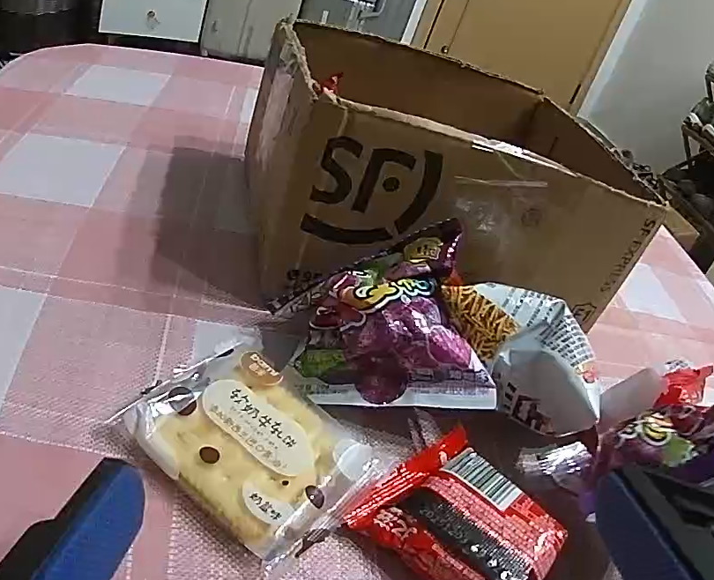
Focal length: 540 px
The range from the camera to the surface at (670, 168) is 2313 mm.
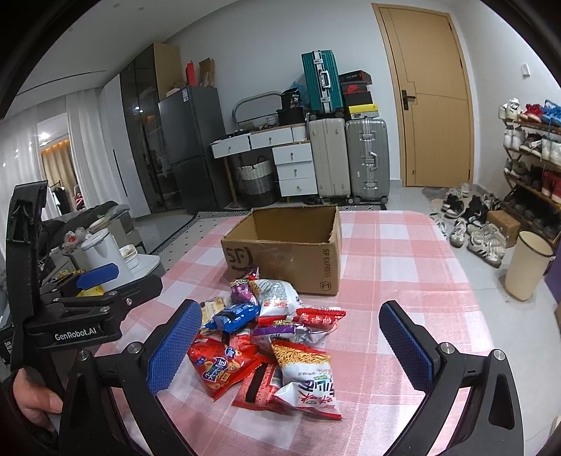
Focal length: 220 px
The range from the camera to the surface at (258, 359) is 255 mm.
